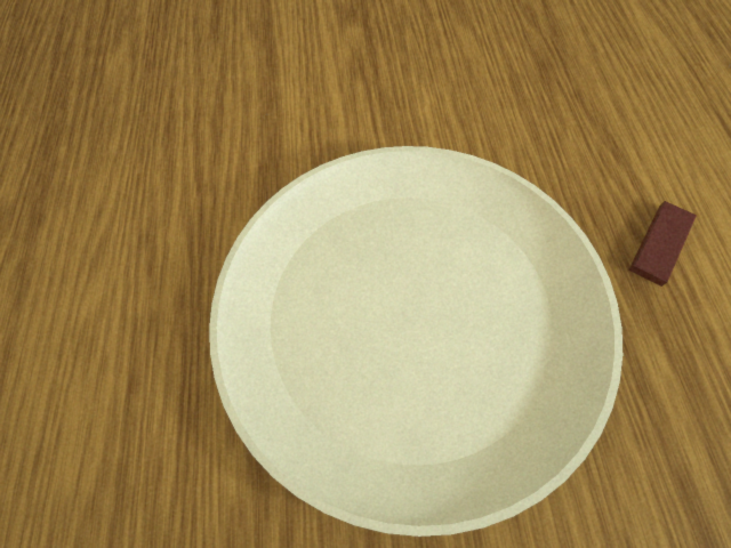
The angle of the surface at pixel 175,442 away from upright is 90 deg.
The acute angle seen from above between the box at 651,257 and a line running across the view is 56 deg.
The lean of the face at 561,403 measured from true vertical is 65 deg.
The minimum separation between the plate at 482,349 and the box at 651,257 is 28 mm.
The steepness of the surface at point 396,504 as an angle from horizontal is 31 deg.
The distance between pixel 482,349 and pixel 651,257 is 121 mm.
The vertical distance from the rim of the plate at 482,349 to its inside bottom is 16 mm.
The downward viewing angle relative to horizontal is 64 deg.
